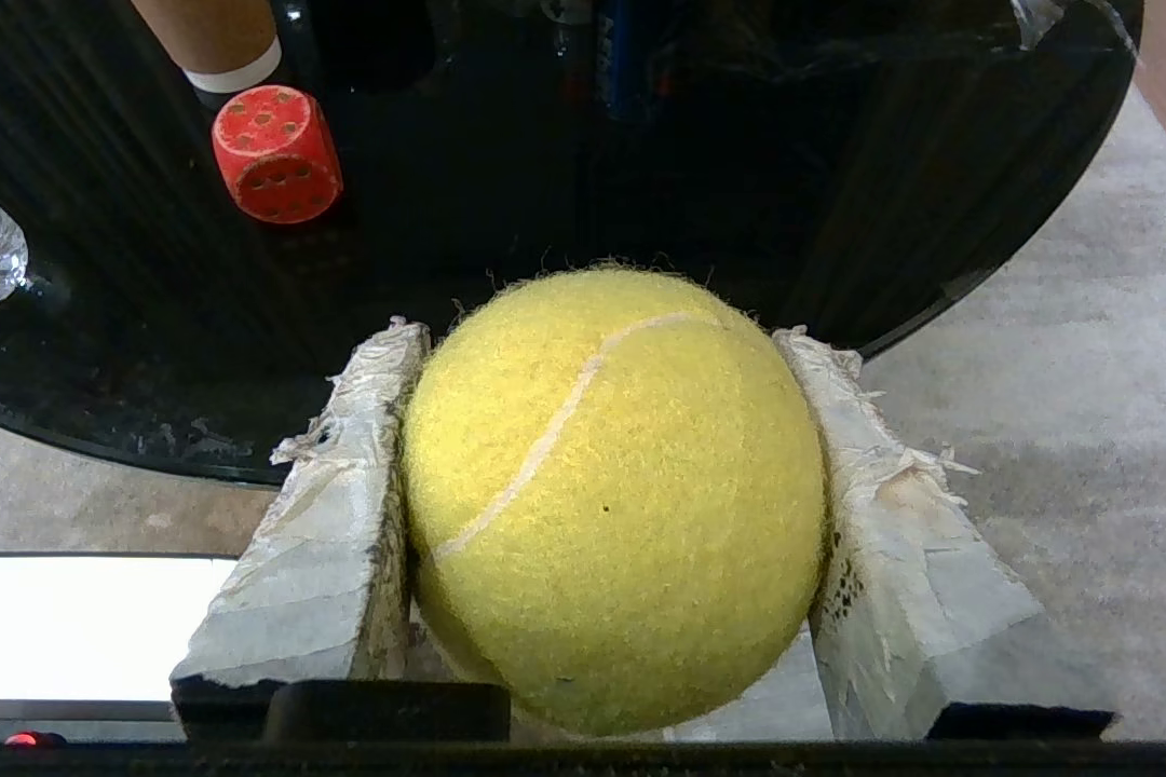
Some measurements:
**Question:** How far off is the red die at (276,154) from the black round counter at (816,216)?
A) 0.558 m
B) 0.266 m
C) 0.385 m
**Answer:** B)

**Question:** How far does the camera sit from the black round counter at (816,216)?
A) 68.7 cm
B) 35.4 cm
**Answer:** B)

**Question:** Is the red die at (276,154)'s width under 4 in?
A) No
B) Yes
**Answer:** B)

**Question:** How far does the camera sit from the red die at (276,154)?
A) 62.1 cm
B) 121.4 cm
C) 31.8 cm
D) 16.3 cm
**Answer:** C)

